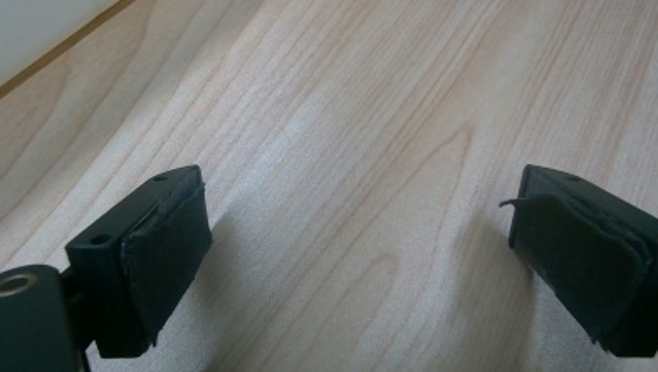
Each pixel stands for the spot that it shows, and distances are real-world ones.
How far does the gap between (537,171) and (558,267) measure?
0.068 feet

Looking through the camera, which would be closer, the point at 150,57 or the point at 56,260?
the point at 56,260

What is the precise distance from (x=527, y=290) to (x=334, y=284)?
0.050 m

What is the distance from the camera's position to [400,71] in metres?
0.125

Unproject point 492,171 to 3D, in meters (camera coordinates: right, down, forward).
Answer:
(0.049, -0.004, 0.108)

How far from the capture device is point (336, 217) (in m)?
0.102

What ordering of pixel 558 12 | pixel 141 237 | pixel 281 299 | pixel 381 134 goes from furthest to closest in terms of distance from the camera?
1. pixel 558 12
2. pixel 381 134
3. pixel 281 299
4. pixel 141 237

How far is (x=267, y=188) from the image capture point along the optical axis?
0.106 m

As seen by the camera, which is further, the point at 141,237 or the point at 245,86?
the point at 245,86

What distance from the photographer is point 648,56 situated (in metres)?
0.127

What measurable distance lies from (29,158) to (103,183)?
26 millimetres

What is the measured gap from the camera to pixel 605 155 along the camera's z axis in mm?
110

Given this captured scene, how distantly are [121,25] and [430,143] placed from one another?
0.119m

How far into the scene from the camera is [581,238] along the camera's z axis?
2.46 inches

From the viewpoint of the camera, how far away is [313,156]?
0.111 metres

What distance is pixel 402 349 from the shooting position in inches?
3.46

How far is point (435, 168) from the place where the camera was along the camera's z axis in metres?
0.109

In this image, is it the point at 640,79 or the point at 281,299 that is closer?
the point at 281,299

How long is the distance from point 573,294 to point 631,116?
0.085 m

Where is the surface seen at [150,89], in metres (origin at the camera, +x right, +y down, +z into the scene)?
(-0.060, -0.032, 0.122)

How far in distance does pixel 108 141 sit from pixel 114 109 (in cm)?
1.2

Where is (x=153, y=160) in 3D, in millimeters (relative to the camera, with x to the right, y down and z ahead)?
(-53, -8, 111)

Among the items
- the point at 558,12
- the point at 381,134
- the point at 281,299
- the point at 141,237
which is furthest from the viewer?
the point at 558,12
